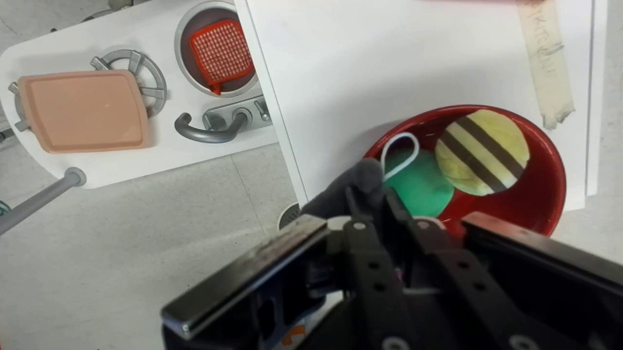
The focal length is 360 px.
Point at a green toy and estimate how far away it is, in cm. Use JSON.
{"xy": [421, 189], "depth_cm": 25.5}
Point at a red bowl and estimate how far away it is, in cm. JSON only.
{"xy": [540, 194], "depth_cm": 27.1}
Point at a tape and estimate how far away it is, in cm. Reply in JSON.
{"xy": [554, 96], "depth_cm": 27.9}
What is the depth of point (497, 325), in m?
0.074
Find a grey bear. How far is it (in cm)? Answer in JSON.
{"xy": [336, 197], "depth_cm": 16.7}
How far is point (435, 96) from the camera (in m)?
0.283
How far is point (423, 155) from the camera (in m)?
0.265
